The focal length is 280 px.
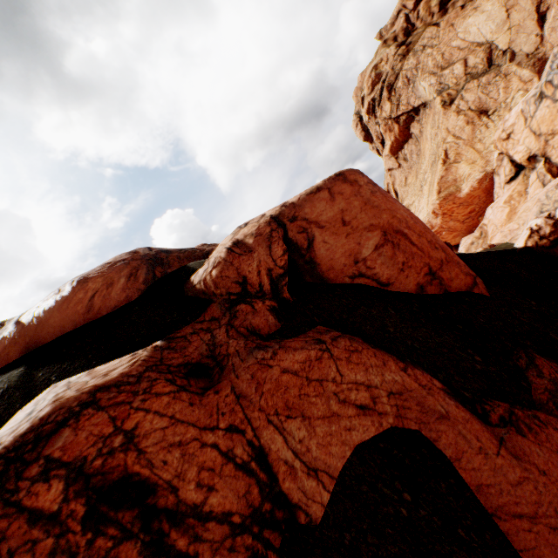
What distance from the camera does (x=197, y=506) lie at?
10.7 ft

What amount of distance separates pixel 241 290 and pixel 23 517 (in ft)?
14.3

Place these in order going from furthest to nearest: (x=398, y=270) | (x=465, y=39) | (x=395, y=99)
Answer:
(x=395, y=99) > (x=465, y=39) > (x=398, y=270)

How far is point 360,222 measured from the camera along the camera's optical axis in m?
7.05

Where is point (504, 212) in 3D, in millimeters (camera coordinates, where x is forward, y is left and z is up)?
(19734, -15942, 4718)

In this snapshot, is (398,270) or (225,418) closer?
(225,418)

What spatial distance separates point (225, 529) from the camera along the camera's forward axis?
3189 mm

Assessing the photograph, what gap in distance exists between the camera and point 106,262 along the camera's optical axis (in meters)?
8.70

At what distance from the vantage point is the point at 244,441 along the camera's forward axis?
395 centimetres

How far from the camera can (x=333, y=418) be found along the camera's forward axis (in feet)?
14.3

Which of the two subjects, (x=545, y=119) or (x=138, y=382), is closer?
(x=138, y=382)

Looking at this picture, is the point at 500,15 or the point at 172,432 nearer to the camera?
the point at 172,432

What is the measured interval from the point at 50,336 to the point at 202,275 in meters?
3.80

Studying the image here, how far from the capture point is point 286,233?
23.1ft

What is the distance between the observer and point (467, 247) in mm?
22594

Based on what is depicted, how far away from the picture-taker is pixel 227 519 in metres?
3.26

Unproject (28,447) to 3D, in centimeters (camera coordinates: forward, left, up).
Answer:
(313, 281, -189)

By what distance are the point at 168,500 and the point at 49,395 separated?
7.89 ft

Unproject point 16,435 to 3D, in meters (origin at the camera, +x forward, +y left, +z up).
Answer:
(3.23, 3.04, -1.81)

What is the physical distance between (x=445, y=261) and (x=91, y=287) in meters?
8.98

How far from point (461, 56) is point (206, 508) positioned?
1456 inches

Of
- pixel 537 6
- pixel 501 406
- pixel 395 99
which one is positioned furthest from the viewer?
pixel 395 99

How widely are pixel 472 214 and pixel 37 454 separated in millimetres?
33216
